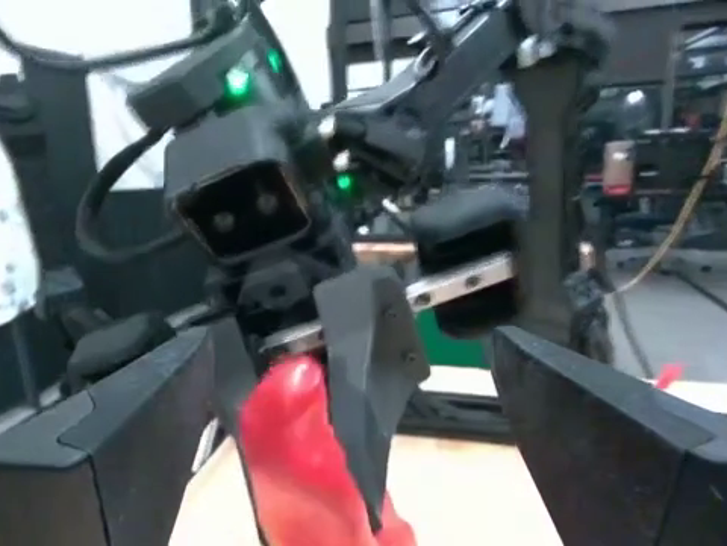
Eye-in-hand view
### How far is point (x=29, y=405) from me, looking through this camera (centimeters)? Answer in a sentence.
Point (x=29, y=405) lies at roughly 238.7 cm from the camera.

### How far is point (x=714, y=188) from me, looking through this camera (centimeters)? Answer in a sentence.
Point (x=714, y=188) lies at roughly 371.0 cm from the camera.

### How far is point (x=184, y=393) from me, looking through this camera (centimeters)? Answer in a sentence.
Point (x=184, y=393) lies at roughly 8.5 cm from the camera.

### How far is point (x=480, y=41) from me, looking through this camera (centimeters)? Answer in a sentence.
Point (x=480, y=41) lies at roughly 34.6 cm from the camera.

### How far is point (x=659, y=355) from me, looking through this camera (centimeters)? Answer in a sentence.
Point (x=659, y=355) lies at roughly 269.2 cm from the camera.

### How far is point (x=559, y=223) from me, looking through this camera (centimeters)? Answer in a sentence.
Point (x=559, y=223) lies at roughly 45.0 cm from the camera.

